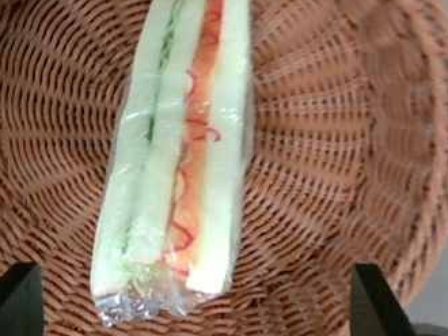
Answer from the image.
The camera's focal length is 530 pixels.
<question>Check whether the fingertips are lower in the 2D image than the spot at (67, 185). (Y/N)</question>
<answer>Y</answer>
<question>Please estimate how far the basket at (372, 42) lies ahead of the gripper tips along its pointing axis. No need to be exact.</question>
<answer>0.12 metres</answer>
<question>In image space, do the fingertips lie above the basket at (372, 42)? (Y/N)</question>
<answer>N</answer>
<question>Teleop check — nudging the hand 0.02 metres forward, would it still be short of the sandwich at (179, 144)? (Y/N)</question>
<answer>Y</answer>
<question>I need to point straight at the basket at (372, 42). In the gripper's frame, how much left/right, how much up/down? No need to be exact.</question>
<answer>right by 0.08 metres and up by 0.06 metres</answer>
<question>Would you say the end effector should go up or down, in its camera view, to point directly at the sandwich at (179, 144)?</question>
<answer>up</answer>
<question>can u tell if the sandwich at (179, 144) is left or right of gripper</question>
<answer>left</answer>
